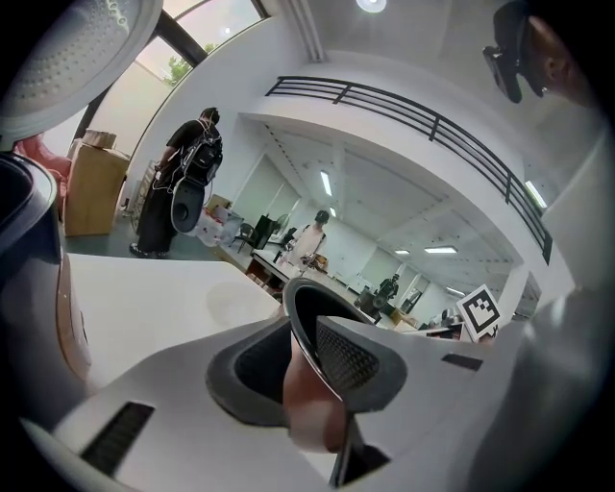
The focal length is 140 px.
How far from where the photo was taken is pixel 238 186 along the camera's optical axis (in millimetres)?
3135

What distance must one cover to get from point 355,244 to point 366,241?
412 millimetres

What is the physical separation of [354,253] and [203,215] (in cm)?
445.2

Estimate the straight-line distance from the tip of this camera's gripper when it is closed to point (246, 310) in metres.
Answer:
0.335

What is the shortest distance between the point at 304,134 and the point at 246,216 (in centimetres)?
262.5

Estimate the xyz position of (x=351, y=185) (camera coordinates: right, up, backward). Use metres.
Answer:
(1.163, 1.443, -3.184)

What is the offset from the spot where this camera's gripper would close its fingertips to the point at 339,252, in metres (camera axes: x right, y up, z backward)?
(1.308, -0.146, -4.861)

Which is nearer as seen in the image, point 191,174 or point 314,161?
point 191,174

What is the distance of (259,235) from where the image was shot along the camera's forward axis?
414.1 cm

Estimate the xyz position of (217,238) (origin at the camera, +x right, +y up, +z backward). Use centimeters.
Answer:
(-149.1, 13.8, -234.2)

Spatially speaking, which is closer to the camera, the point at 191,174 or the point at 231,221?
the point at 191,174

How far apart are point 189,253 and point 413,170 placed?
10.010ft

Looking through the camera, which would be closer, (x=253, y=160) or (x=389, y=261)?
(x=253, y=160)

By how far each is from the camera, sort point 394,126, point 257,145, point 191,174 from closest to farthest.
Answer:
point 191,174, point 394,126, point 257,145

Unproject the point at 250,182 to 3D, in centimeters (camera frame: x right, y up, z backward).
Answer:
(-130.1, 162.5, -334.3)

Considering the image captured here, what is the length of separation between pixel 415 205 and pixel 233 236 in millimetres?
3903

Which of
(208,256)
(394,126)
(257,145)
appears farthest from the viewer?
(257,145)

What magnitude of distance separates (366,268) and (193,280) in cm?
510.4

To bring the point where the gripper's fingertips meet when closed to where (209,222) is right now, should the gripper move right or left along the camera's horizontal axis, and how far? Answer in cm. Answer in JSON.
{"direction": "left", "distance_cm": 156.1}

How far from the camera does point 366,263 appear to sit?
4717mm

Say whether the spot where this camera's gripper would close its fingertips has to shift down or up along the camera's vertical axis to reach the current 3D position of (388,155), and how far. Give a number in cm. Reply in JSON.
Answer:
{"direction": "up", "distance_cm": 115.1}

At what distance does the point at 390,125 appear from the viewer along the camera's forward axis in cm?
128.5

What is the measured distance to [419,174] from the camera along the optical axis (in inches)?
53.06

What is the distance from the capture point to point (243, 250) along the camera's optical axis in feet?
11.981

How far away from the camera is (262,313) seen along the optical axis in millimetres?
400

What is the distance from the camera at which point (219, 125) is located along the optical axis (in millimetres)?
1892

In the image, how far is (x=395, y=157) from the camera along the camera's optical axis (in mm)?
1364
